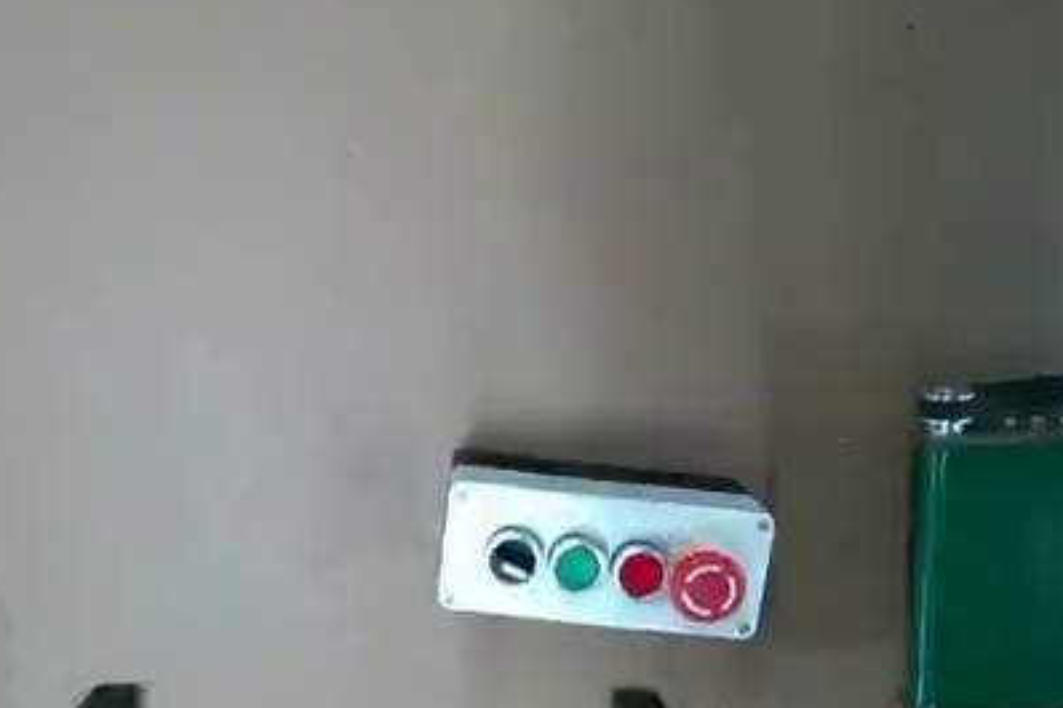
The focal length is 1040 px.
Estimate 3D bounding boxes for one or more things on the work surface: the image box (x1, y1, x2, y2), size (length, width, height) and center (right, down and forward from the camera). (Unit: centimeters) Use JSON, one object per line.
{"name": "white button control box", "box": [438, 452, 775, 641], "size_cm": [16.8, 7.6, 8.8], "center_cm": [3.7, 10.0, 56.8]}

